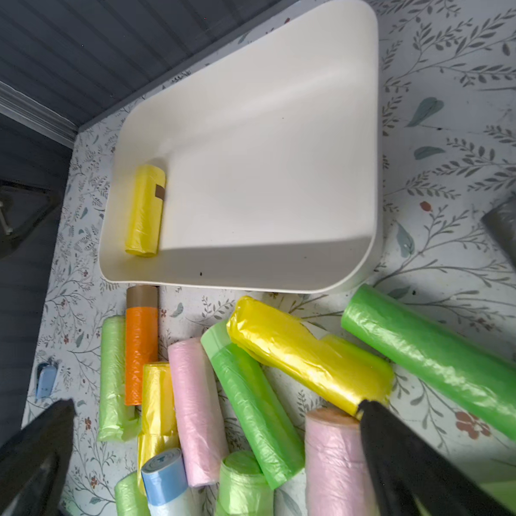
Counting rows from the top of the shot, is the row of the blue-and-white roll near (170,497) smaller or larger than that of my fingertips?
The row number is larger for the blue-and-white roll near (170,497).
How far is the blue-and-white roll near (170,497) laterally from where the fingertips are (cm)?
The sideways correction needed to align the end effector with the blue-and-white roll near (170,497) is 4.9 cm left.
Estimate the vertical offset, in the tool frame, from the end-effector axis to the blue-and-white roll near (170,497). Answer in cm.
For the arm to point straight at the blue-and-white roll near (170,497), its up/down shift in the gripper frame is 23.9 cm down.
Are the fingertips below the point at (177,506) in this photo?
No.
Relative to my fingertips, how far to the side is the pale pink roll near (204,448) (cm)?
Relative to the jaws, the side-to-side position of the pale pink roll near (204,448) is 1.6 cm left.
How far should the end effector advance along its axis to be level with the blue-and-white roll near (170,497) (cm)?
Along where the gripper points, the separation between its tips and the blue-and-white roll near (170,497) is 9.2 cm.
